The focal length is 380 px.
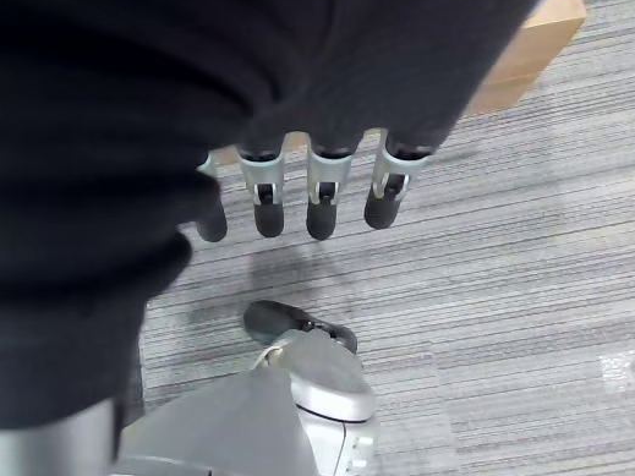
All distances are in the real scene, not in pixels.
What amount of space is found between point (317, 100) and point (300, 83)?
0.011 m

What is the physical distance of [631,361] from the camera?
586mm

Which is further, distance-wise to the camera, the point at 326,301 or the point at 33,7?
the point at 326,301

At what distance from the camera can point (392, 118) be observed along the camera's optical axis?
10.9 cm

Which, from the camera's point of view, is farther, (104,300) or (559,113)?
(559,113)

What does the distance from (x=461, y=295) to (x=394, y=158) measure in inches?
20.18

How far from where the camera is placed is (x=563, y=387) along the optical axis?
1.909 ft

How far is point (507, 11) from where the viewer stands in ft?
0.255

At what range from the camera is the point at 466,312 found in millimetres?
598

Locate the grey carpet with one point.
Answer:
(536, 267)

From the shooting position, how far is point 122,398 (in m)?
0.071

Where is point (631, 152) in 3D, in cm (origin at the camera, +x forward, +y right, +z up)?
(63.5, 46.4, 12.5)

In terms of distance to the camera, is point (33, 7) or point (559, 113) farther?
point (559, 113)

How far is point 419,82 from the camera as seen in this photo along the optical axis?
93 mm

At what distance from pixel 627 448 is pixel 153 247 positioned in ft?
2.434

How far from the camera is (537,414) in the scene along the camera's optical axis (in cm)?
57.9

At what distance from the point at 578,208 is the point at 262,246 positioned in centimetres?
47.6

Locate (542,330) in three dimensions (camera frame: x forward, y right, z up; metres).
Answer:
(0.591, 0.322, -0.136)
